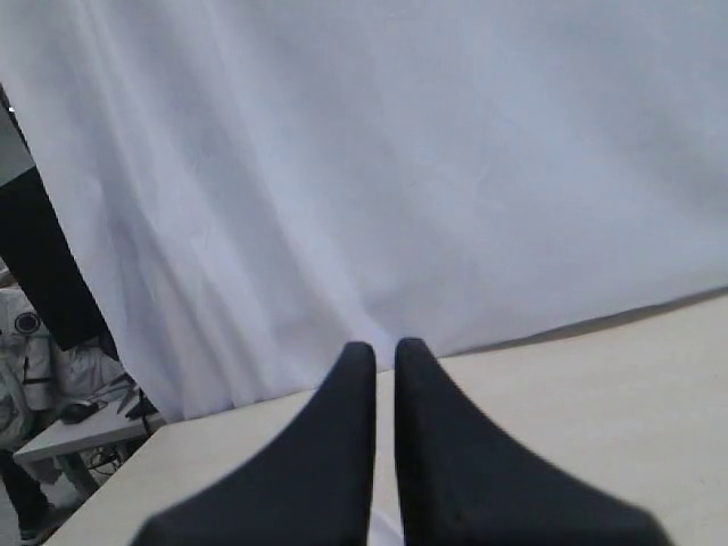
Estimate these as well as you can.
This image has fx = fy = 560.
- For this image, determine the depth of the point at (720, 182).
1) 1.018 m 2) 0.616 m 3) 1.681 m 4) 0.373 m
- 2)
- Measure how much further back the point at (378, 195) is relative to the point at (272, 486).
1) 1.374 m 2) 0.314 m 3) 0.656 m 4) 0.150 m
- 3)
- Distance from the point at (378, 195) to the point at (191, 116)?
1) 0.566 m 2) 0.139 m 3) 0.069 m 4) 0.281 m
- 4)
